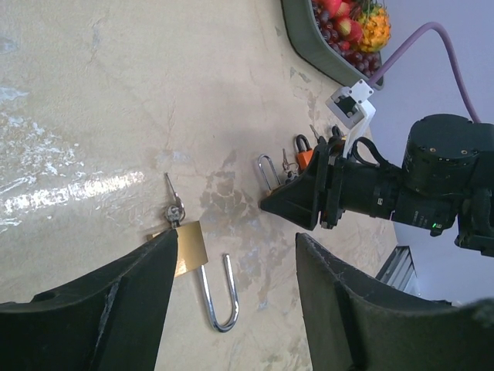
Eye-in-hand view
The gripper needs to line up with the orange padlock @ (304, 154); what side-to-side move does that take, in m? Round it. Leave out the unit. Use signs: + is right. +0.09
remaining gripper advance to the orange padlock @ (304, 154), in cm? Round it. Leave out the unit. 28
